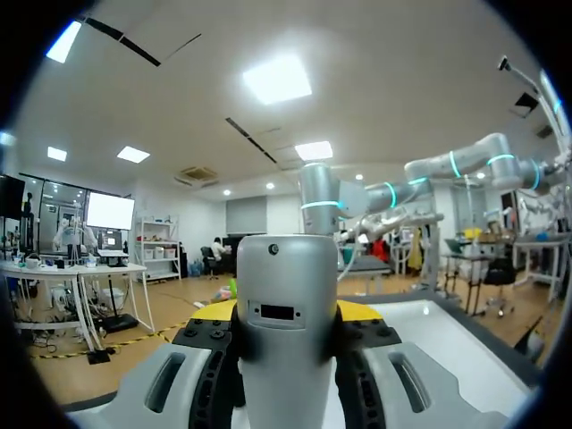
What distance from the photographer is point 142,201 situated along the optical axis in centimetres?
364.8

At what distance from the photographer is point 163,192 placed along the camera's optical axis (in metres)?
4.193

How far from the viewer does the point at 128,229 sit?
5.108 feet

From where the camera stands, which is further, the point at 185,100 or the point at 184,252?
the point at 184,252

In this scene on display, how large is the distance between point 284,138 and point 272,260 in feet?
10.264

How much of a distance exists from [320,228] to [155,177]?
4.873 metres

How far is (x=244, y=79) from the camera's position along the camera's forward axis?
1.547 metres

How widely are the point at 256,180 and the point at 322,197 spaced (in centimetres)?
432.6

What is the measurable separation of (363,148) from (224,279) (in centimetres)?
443.7

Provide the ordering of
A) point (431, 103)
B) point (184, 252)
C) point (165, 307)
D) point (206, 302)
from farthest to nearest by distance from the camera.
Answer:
point (184, 252) → point (206, 302) → point (165, 307) → point (431, 103)

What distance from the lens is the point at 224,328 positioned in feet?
0.236

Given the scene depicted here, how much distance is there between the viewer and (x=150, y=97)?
143.0cm

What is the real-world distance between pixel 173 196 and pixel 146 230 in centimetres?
126.6

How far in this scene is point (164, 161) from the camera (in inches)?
121.95

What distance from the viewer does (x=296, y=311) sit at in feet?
0.235

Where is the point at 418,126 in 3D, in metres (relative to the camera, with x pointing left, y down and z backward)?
(-2.021, -1.497, -2.206)

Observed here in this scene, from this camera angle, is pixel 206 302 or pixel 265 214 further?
pixel 265 214

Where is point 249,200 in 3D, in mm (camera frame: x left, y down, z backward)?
(1228, -622, -5603)

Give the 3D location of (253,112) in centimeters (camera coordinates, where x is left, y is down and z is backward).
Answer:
(48.6, -142.9, -215.3)

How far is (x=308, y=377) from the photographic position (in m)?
0.067

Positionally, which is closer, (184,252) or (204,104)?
(204,104)

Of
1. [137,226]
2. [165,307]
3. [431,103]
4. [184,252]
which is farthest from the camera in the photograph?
[184,252]

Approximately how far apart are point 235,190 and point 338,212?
16.361 feet
